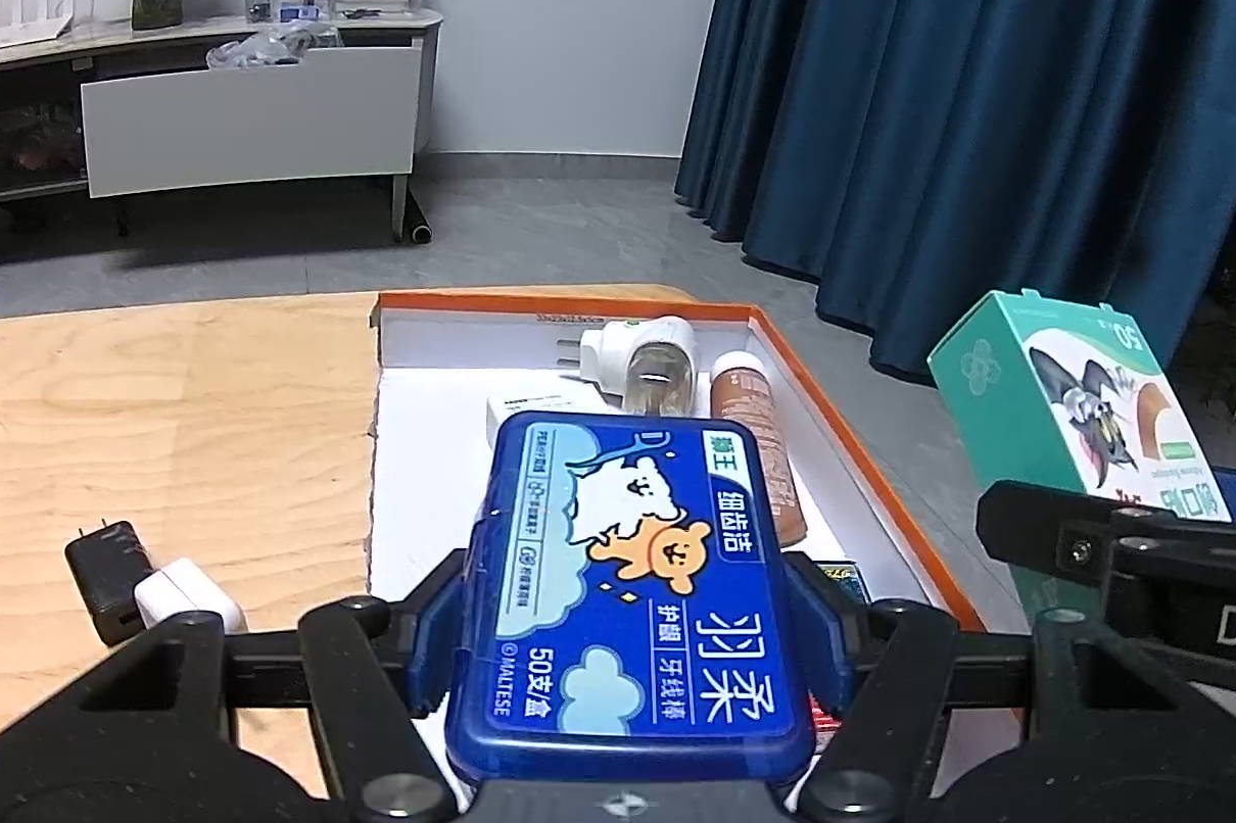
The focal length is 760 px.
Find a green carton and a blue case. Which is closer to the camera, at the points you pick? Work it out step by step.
Green carton: pixel (1055, 393), depth ≈ 16.0 cm
Blue case: pixel (624, 629), depth ≈ 12.5 cm
Compare the depths: 12.5 < 16.0
Closer: blue case
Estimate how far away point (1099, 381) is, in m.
0.17
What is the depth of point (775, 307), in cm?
153.2
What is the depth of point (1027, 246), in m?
1.12
